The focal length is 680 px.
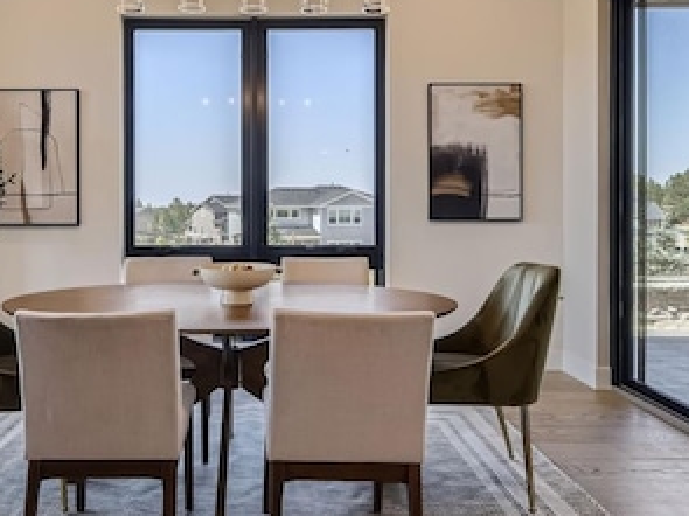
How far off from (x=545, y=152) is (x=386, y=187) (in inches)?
41.5

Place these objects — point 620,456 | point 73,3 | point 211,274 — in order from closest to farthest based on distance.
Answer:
point 211,274
point 620,456
point 73,3

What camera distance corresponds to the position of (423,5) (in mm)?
4428

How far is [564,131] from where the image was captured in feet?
15.1

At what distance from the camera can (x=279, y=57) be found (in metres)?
4.47

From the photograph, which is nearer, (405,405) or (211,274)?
(405,405)

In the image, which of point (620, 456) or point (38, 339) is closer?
point (38, 339)

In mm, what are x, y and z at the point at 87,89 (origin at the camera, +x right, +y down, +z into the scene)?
(-1677, -1097, 4170)

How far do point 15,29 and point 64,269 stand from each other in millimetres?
1606

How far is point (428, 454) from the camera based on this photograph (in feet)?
10.5

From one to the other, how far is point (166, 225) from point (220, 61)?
1.16 metres

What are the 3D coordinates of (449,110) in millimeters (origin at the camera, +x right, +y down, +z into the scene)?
(659, -971, 4494)

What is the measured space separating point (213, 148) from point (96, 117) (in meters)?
0.79

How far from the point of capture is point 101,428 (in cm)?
186

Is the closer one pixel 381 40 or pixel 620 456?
pixel 620 456

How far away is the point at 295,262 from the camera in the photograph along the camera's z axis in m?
3.36

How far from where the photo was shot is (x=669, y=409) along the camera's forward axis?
388 cm

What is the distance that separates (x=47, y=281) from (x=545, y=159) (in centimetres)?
335

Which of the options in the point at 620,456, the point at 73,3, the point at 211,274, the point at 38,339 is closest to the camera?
the point at 38,339

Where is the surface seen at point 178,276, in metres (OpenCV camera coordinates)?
(-0.81, 0.08, 3.22)

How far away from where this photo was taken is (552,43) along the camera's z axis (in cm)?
456

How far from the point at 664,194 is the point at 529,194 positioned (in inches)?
35.1

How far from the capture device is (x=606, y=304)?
170 inches
